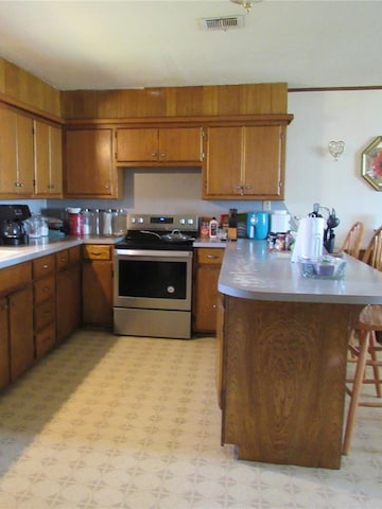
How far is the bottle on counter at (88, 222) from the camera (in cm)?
470.7
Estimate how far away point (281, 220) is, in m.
4.199
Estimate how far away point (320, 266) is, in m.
2.240
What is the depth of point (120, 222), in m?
4.764
